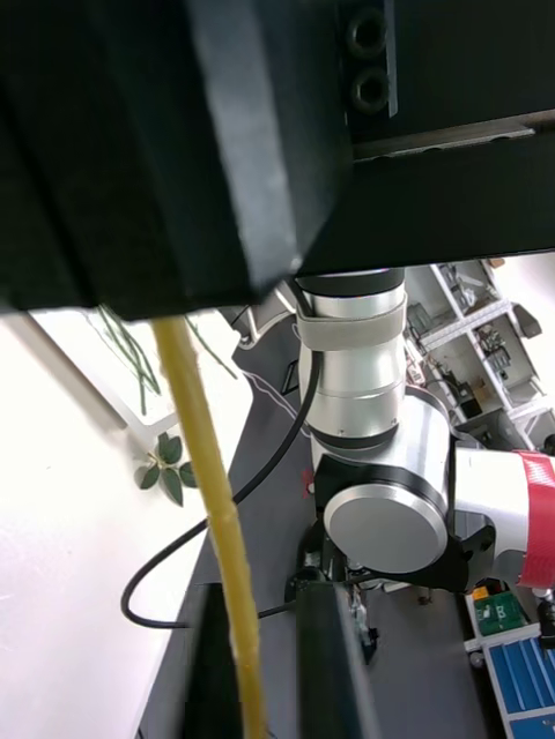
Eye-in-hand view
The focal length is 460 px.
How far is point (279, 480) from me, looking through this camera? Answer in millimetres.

I'd say 2552 millimetres.

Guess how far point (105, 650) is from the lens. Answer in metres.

Roughly 0.458 metres from the viewpoint.

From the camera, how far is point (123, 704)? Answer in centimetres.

44.6 centimetres from the camera.

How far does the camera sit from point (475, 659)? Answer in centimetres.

374.9 centimetres.

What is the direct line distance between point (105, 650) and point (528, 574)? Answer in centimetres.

It comes to 40.7 centimetres.

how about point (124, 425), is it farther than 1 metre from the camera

no

